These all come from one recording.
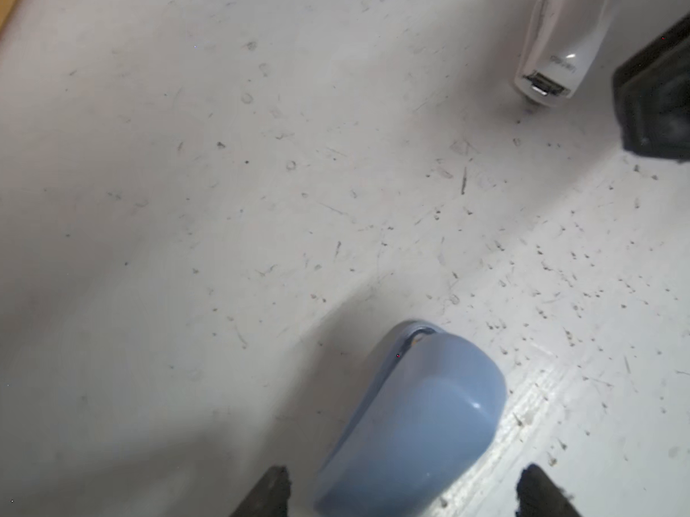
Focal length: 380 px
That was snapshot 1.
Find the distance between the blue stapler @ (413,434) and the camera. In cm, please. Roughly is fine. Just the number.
8
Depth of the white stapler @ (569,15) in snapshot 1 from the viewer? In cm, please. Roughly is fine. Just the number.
14
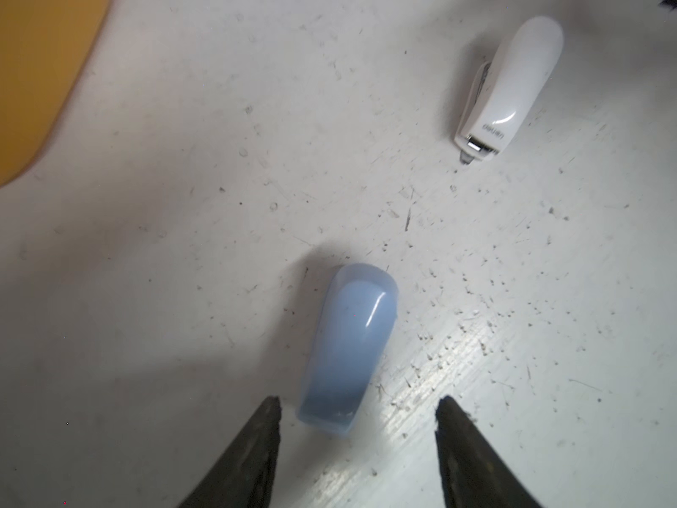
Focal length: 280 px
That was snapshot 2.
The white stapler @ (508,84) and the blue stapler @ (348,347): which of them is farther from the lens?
white stapler
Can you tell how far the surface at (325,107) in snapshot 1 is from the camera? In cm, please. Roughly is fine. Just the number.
15
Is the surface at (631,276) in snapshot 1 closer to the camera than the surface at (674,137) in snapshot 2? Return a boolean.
True
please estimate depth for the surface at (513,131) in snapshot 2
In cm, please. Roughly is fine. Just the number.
13
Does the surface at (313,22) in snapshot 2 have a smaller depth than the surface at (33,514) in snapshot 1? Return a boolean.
False
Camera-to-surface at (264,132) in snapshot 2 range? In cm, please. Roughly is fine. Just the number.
14
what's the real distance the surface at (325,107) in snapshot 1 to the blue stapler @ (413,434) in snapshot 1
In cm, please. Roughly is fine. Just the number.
12
